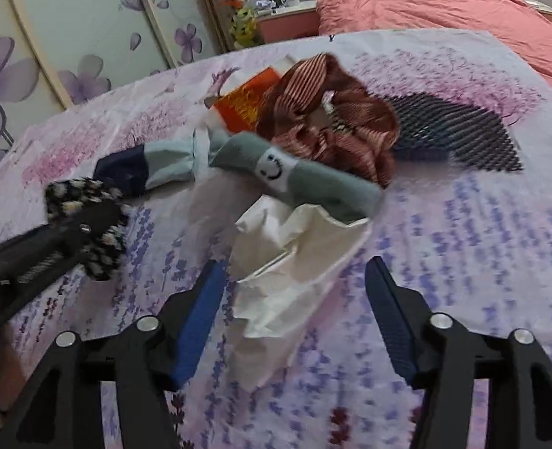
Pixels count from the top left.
Which is closer to where the photo was taken from, the surface at (512, 389) or the surface at (464, 73)?
Answer: The surface at (512, 389).
Is the brown striped scrunchie more in the foreground than the surface at (86, 28)? Return a boolean.
Answer: True
crumpled white tissue visible? Return a boolean.
Answer: True
Which is closer: the surface at (346, 298), the surface at (296, 437)?
Answer: The surface at (296, 437).
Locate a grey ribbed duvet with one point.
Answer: Not in frame.
